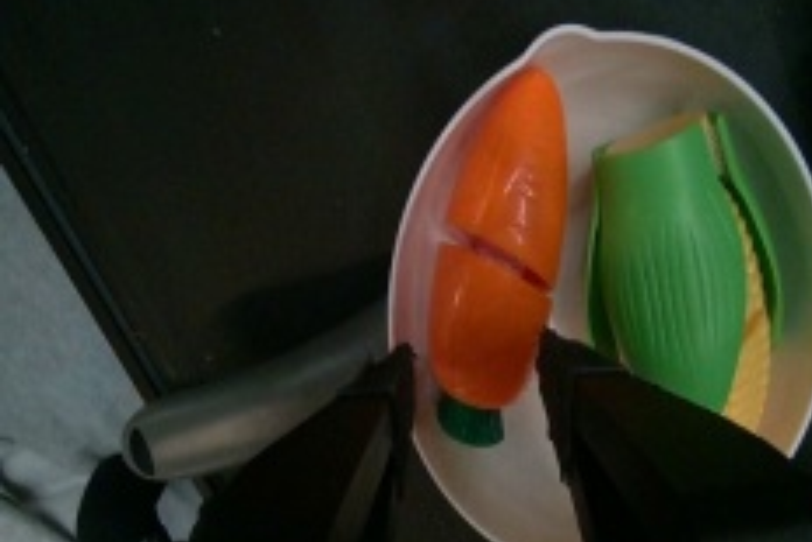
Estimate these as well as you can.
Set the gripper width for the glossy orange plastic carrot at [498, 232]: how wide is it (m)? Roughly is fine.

approximately 0.03 meters

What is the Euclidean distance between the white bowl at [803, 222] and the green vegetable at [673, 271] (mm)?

approximately 34 millimeters

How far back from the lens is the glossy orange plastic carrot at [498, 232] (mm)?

approximately 152 millimeters

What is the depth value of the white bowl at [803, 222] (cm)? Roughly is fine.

approximately 14 centimeters

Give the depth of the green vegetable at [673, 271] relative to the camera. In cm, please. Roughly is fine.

approximately 13 centimeters

